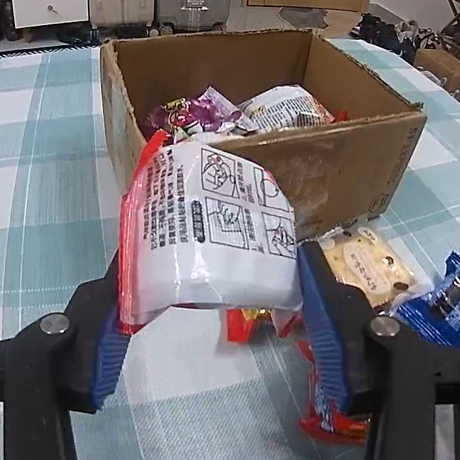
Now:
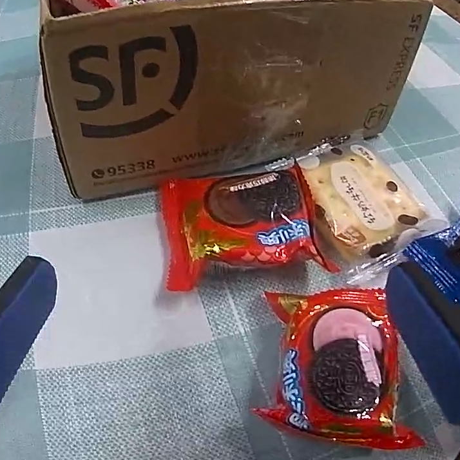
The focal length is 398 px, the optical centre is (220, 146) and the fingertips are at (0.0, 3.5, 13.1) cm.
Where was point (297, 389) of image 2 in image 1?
[325, 405]
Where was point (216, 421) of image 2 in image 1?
[266, 433]
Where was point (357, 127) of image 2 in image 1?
[363, 212]
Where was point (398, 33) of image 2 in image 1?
[398, 143]
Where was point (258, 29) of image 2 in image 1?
[297, 154]
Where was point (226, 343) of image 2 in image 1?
[270, 378]
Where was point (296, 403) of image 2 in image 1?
[324, 414]
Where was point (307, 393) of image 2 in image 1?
[331, 406]
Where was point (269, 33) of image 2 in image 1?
[304, 156]
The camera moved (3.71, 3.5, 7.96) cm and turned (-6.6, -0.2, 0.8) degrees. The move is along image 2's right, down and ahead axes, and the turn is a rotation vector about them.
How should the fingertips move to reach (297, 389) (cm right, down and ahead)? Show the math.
In image 1: (325, 405)
Lens distortion: too large to triangulate
Depth: about 14.4 cm
Right of the camera: about 3.3 cm
Down from the camera: about 10.4 cm
From the fingertips = (right, down, depth) - fingertips = (3.3, 10.4, 14.4) - (0.0, 3.5, 13.1) = (3.3, 6.9, 1.3) cm
Between the fingers? no
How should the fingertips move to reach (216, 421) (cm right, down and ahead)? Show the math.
In image 1: (266, 433)
Lens distortion: too large to triangulate
Depth: about 15.9 cm
Right of the camera: about -0.2 cm
Down from the camera: about 13.4 cm
From the fingertips = (right, down, depth) - fingertips = (-0.2, 13.4, 15.9) - (0.0, 3.5, 13.1) = (-0.2, 9.9, 2.8) cm
Between the fingers? no
